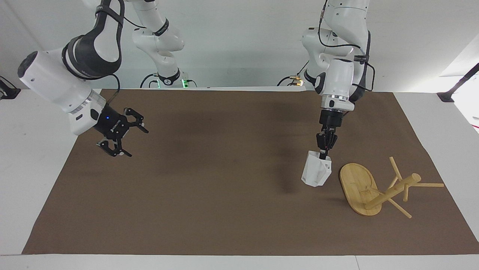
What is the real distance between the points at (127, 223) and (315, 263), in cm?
67.6
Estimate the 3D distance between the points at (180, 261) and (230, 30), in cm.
144.0
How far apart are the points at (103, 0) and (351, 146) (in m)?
1.05
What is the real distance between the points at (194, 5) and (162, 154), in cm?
102.5
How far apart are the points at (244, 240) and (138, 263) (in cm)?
36.2
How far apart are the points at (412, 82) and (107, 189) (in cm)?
244.6
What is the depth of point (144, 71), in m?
1.87
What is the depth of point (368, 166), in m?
0.99
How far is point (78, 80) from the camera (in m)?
0.57
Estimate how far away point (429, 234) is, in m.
0.84
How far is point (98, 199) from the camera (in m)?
0.89
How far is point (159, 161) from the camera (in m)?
0.99
